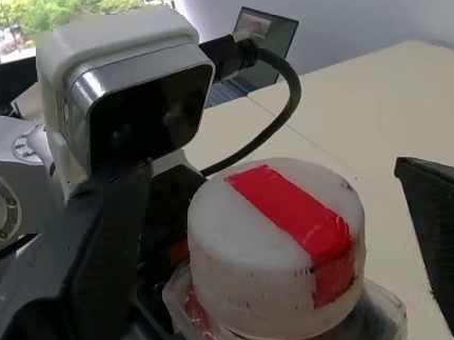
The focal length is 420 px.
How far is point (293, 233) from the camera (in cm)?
7.7
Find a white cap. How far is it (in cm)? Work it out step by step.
Position in the image: (276, 224)
Edge pixels: (190, 251), (364, 251)
Apparent size = 364 - 190 = 174 px
Physical size: about 3.5 cm
Depth = focal length * physical size / apparent size = 420 * 3.5 / 174 = 8.4 cm
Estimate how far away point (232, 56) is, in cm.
13.7
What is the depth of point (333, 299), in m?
0.078
